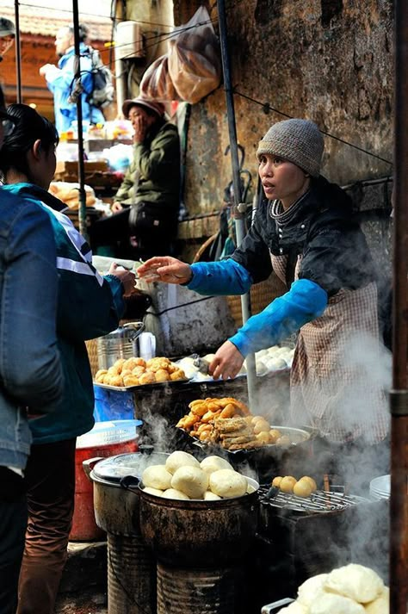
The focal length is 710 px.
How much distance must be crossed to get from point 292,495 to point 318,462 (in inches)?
17.8

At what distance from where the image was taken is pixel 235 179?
4910 mm

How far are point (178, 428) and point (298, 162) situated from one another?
76.2 inches

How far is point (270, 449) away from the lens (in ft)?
13.3

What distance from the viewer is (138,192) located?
30.7 ft

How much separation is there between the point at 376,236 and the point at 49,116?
14.4 meters

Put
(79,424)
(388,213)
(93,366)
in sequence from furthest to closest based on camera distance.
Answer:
(93,366) > (388,213) > (79,424)

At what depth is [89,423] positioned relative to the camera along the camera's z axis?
3301mm

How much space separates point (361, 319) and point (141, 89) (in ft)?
18.5

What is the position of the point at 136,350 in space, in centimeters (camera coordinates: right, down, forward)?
(-67, 43, 707)

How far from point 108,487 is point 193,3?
6559mm

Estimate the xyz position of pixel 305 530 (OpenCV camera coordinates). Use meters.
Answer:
(0.48, 1.06, 3.35)

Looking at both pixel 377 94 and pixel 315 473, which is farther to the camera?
pixel 377 94

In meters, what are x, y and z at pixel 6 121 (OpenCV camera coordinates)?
(-0.93, -0.87, 3.33)

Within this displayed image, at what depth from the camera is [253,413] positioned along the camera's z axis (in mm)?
5148

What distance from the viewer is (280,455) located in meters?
4.07

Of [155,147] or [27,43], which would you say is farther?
[27,43]

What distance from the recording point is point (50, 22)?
14562mm

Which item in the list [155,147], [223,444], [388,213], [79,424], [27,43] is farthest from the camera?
[27,43]

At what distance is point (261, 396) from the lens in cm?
562

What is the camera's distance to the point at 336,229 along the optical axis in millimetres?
3838

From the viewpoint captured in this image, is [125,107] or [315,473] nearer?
[315,473]

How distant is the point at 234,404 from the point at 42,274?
2780 millimetres
